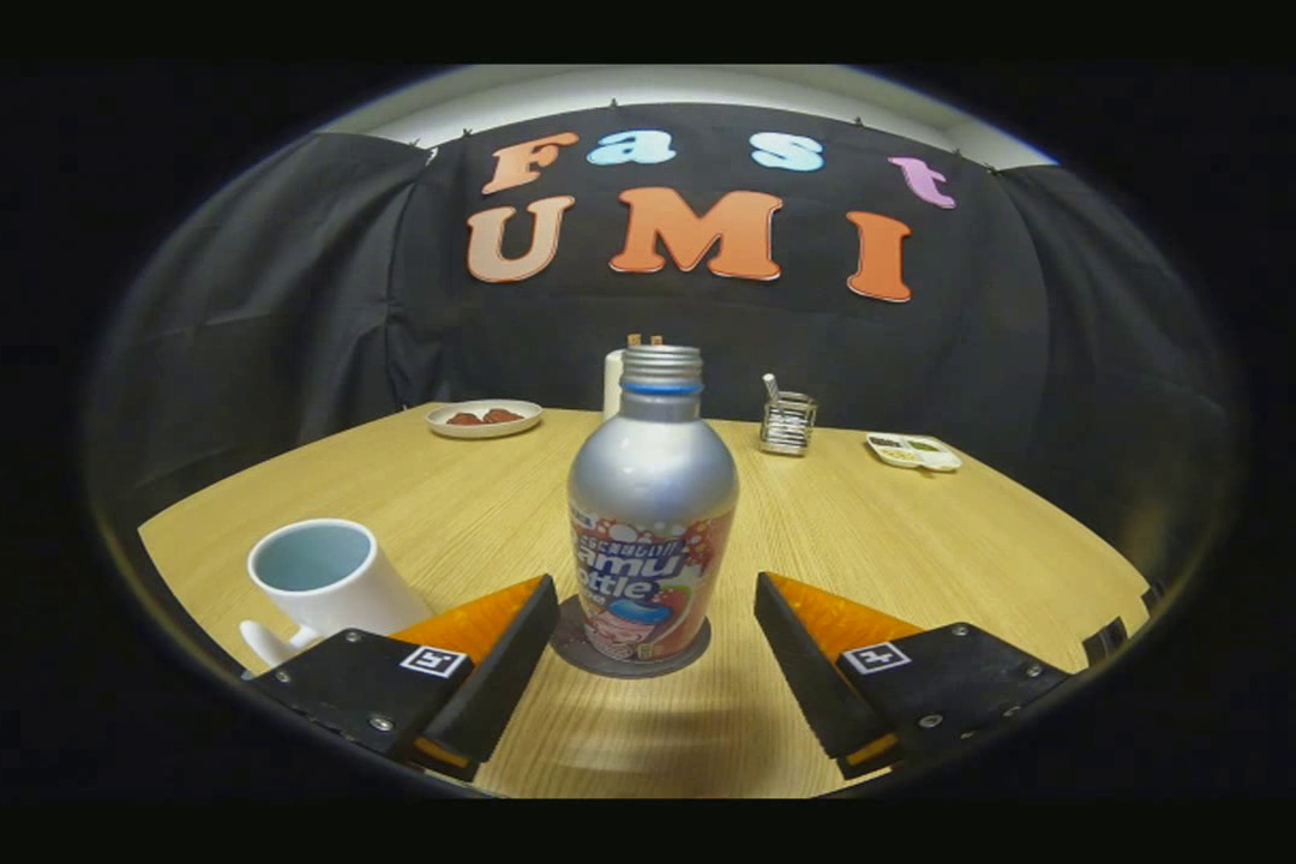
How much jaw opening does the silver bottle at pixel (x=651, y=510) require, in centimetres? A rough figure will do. 7 centimetres
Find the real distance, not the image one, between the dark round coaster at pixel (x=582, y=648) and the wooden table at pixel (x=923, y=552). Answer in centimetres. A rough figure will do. Close to 32 centimetres.
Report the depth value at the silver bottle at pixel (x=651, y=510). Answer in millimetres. The silver bottle at pixel (x=651, y=510) sits about 139 millimetres away.
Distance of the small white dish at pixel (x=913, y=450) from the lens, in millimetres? About 550 millimetres from the camera.
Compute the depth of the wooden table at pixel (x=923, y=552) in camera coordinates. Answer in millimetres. Depth: 296 millimetres.
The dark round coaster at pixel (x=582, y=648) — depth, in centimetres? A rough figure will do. That's 20 centimetres.
